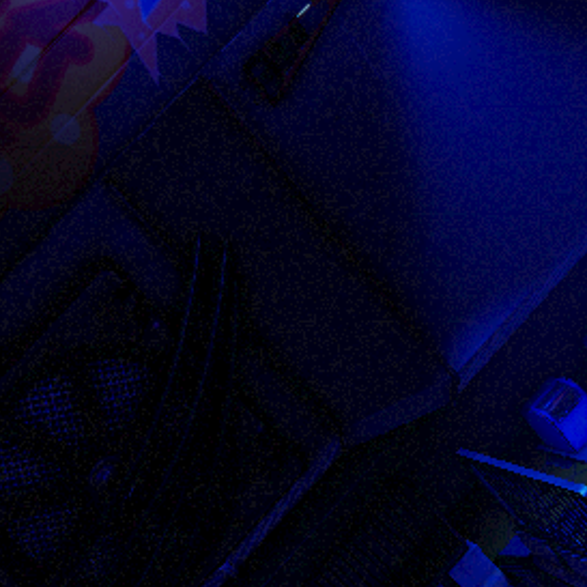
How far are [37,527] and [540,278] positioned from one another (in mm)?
8150

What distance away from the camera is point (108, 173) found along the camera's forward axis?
32.0 feet

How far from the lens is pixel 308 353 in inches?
423

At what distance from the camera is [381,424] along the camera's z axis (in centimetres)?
1155

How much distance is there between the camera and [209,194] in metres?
9.70

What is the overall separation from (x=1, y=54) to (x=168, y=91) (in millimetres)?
2536

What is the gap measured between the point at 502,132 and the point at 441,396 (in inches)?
149

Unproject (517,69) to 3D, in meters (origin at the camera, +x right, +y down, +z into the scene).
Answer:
(2.86, -2.87, 10.89)

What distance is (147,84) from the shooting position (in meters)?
11.1

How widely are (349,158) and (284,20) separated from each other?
1841 mm

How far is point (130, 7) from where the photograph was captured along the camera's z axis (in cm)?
1103

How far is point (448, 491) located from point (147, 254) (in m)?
7.53

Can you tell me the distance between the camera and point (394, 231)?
33.2 feet

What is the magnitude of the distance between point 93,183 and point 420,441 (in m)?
7.48

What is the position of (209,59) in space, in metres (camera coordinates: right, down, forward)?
(-1.44, -3.53, 11.55)

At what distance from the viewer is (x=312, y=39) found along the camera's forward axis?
7.86 meters

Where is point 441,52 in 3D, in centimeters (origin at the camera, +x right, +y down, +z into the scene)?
(179, -301, 1039)

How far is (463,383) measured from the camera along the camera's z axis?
11.3 m
